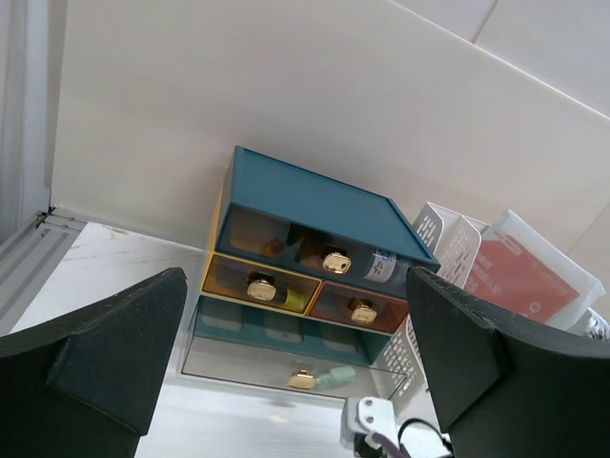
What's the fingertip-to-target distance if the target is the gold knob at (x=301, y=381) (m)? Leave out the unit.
0.41
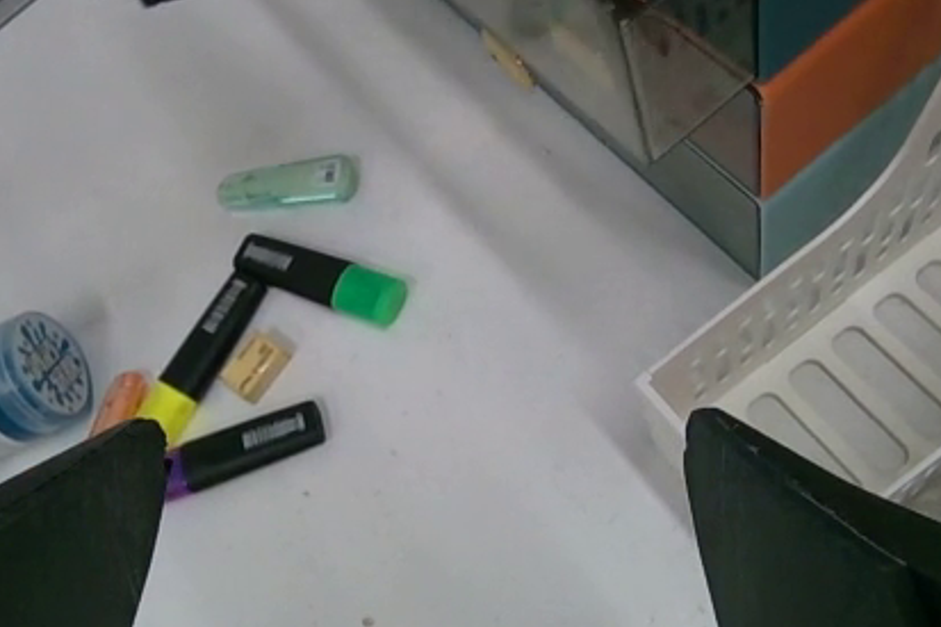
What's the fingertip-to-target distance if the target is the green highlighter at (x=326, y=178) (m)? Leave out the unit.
0.37
